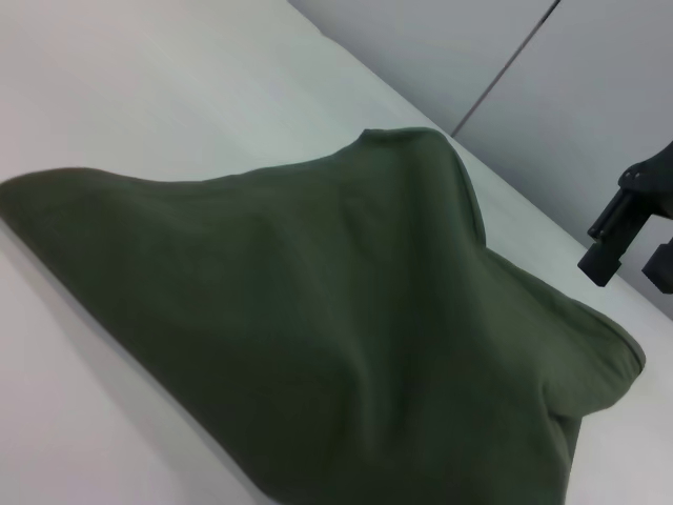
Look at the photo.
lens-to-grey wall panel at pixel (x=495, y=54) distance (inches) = 29
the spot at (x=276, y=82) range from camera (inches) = 21
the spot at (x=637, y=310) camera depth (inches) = 25
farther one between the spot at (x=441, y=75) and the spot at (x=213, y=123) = spot at (x=441, y=75)
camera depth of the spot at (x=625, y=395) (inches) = 17
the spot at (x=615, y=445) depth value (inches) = 15
